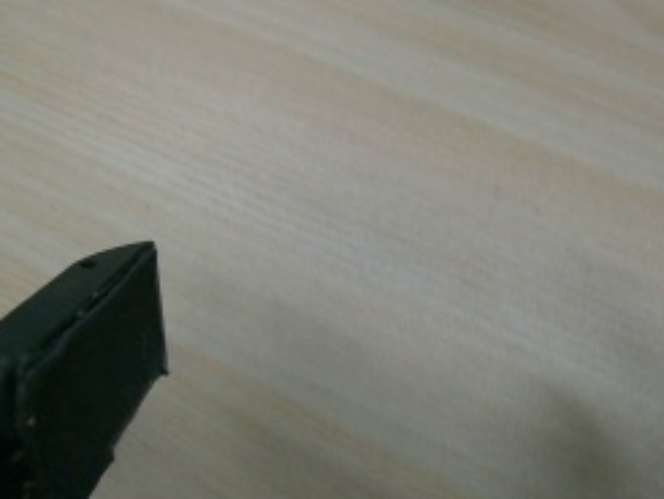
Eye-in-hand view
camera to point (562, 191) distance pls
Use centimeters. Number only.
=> 13.8
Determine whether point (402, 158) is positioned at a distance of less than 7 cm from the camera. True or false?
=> false
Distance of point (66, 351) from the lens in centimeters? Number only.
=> 6.8
